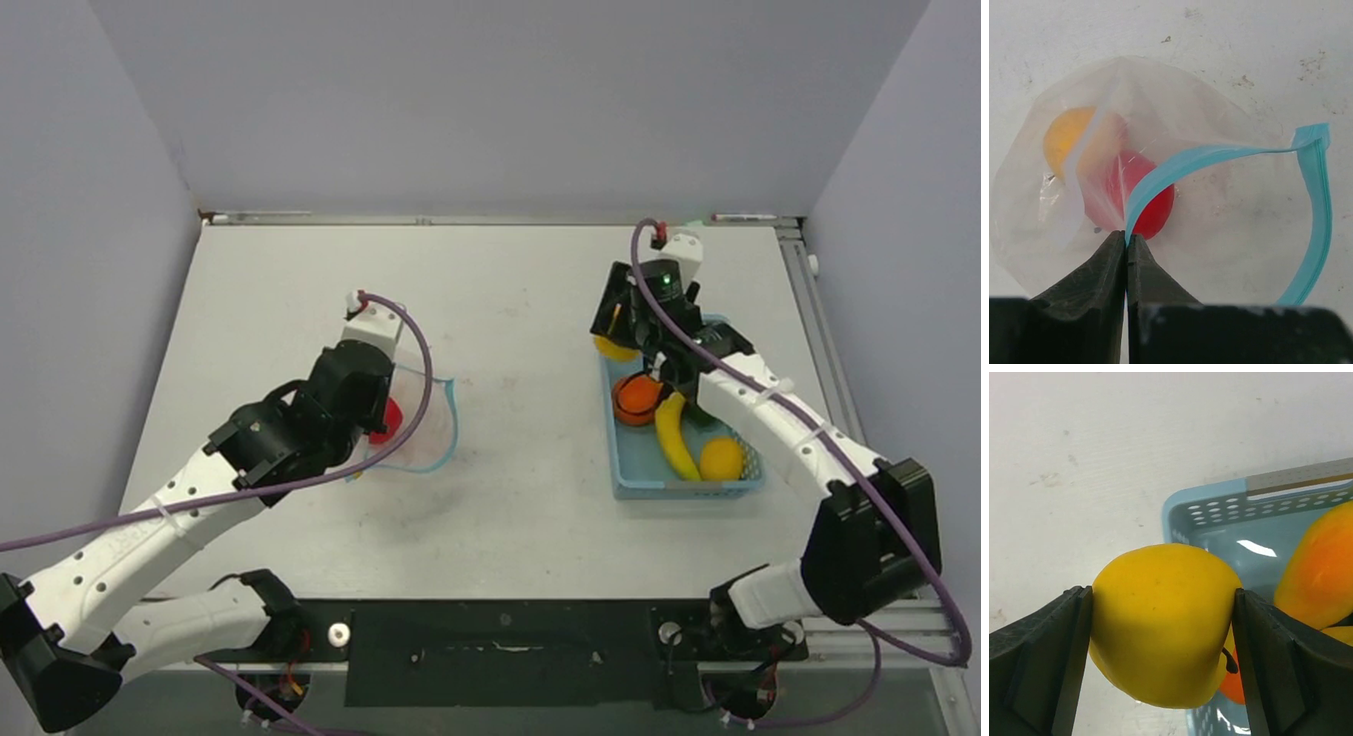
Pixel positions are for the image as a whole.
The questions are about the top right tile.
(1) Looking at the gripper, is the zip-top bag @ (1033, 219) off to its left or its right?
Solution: Left for the zip-top bag @ (1033, 219).
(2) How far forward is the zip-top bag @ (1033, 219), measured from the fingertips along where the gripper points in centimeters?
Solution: About 14.3 centimeters along the axis.
